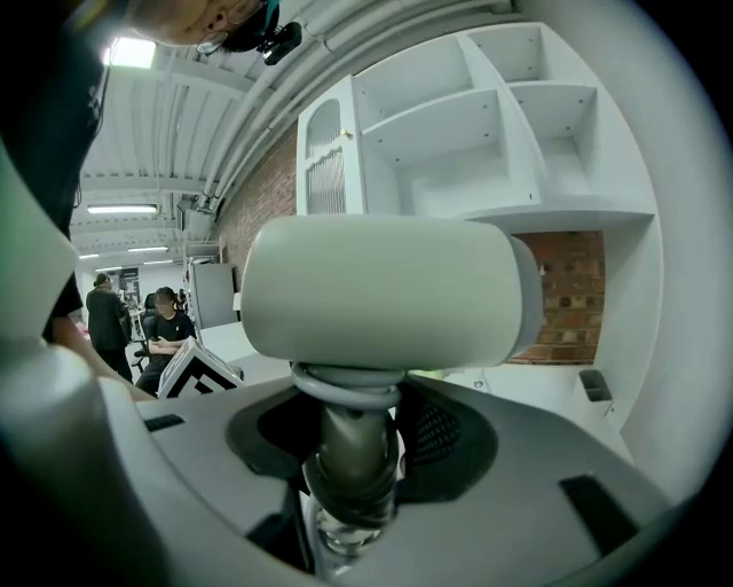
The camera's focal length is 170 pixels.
What's the depth to the spot at column 460, row 283? Seen from the camera, the spot at column 460, row 283 lies at a depth of 5.4 centimetres.
What's the depth to the spot at column 348, row 143? Seen from the camera, the spot at column 348, row 143 lies at a depth of 42.7 centimetres.
What's the depth to the spot at column 359, row 243? Seen from the camera, the spot at column 359, row 243 lies at a depth of 5.8 centimetres.
What's the depth to the spot at column 510, row 232? Seen from the camera, the spot at column 510, row 232 lies at a depth of 41.2 centimetres.
What's the depth to the spot at column 490, row 295? Seen from the camera, the spot at column 490, row 295 lies at a depth of 5.4 centimetres.
What's the depth to the spot at column 263, row 244? Seen from the camera, the spot at column 263, row 244 lies at a depth of 6.0 centimetres.
depth of the spot at column 229, row 255 Looking through the camera, the spot at column 229, row 255 is about 216.9 centimetres away.
Kindly provide the distance between the spot at column 359, row 243 and the spot at column 229, row 255. The distance of the spot at column 359, row 243 from the spot at column 229, row 255 is about 297.1 centimetres.
